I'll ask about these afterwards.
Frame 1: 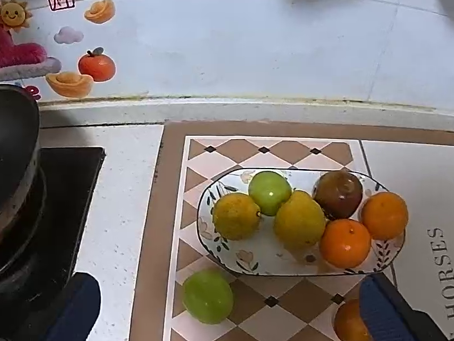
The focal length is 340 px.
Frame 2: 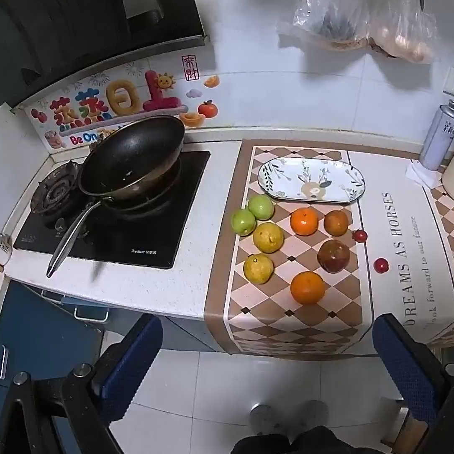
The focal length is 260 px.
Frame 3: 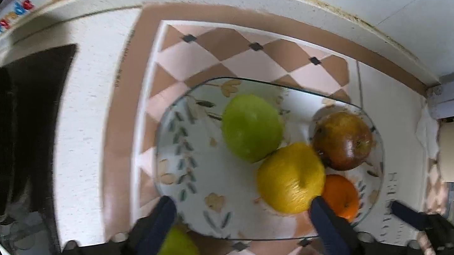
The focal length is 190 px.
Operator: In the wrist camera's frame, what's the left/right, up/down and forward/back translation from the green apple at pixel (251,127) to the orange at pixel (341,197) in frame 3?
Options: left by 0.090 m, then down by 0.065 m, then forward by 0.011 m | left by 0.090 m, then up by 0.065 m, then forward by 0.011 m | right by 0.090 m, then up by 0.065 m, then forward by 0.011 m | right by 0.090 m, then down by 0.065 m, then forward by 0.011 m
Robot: right by 0.090 m, then down by 0.065 m, then forward by 0.011 m
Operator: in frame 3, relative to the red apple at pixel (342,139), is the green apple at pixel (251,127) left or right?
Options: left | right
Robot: left
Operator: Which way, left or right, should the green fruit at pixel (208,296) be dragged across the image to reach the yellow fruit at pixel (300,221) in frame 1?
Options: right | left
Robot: right
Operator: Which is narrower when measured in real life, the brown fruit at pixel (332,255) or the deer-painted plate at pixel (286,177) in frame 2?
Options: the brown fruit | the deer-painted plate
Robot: the brown fruit
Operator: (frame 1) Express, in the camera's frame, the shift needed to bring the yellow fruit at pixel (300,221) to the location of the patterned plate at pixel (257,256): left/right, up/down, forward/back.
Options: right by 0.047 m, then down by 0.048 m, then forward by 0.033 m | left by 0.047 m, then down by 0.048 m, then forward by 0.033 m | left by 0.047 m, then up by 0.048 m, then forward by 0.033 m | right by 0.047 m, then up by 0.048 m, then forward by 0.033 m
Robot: left by 0.047 m, then down by 0.048 m, then forward by 0.033 m
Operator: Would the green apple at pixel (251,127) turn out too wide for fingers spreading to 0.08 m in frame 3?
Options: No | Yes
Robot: No
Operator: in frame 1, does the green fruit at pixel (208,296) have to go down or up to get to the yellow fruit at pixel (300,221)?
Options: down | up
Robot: up
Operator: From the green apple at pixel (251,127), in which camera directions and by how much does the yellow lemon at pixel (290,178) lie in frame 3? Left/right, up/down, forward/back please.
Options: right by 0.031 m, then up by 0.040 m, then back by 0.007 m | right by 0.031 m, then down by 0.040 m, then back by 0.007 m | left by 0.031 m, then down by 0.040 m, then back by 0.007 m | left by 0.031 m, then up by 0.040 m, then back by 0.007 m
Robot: right by 0.031 m, then down by 0.040 m, then back by 0.007 m
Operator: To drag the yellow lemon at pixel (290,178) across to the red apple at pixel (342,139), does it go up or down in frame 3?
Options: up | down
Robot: up
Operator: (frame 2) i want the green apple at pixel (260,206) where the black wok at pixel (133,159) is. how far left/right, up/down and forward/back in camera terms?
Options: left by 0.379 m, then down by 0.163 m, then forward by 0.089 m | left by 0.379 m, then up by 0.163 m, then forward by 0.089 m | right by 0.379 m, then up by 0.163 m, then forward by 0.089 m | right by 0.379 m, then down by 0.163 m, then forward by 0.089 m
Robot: left by 0.379 m, then up by 0.163 m, then forward by 0.089 m
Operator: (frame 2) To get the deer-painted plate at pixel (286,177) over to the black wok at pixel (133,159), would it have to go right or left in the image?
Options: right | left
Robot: left
